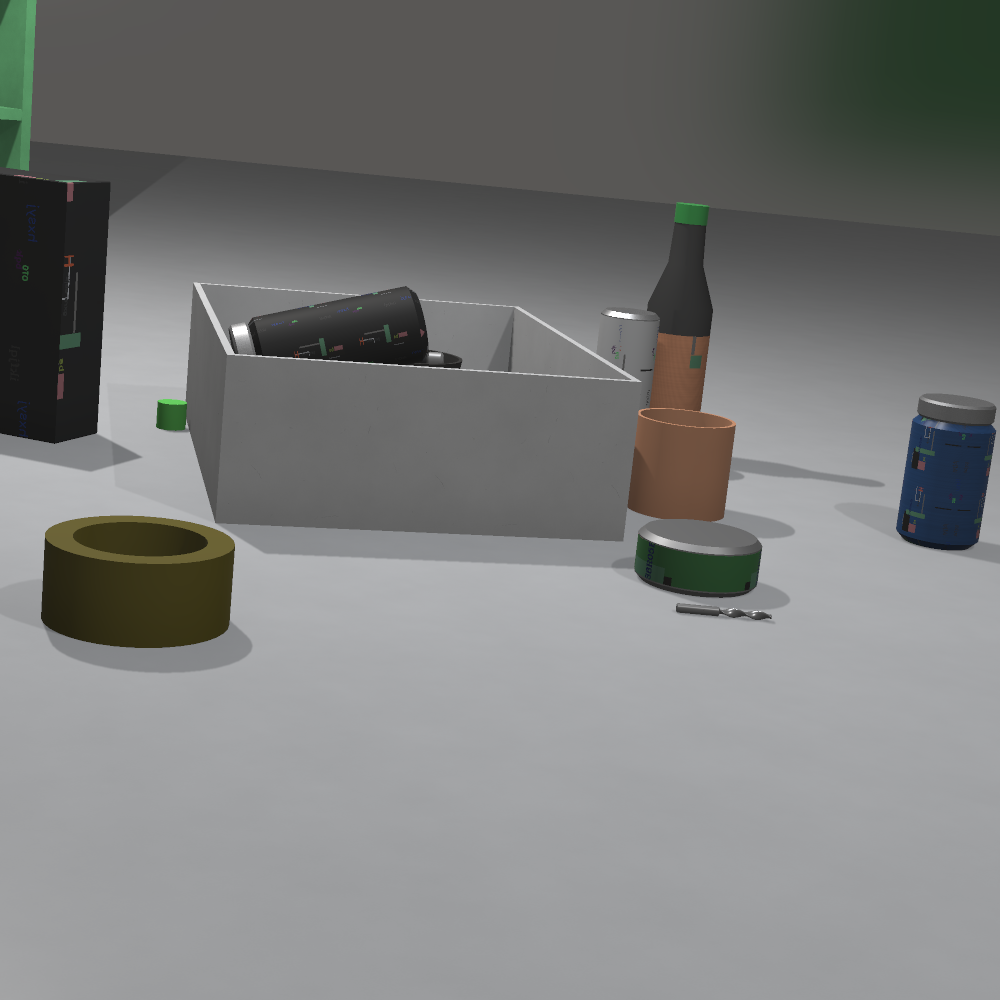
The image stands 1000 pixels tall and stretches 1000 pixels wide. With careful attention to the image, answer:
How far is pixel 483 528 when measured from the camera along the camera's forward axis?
4.439 feet

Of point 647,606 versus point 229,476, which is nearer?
point 647,606

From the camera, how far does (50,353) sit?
1.496 m

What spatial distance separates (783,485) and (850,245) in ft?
10.845

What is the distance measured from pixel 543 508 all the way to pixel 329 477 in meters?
0.159

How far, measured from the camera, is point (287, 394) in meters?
1.299

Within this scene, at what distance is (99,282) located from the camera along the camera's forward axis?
1.530 metres

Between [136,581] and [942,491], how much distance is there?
694 mm

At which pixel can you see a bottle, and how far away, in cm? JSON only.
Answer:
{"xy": [682, 315], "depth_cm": 167.8}

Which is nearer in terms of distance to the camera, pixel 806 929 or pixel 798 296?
pixel 806 929

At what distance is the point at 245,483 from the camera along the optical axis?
1.307 meters

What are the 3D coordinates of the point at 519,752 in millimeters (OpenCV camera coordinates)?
(10, 125, 922)

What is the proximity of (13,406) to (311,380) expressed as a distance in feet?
1.125

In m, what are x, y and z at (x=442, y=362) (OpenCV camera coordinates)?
(-0.049, -0.117, 1.586)

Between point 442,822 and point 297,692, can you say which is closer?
point 442,822

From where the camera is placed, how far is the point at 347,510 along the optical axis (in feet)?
4.357

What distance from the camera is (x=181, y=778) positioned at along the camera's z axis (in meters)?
0.845

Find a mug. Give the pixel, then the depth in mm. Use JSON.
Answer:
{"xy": [681, 464], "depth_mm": 1454}

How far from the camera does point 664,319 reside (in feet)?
5.522
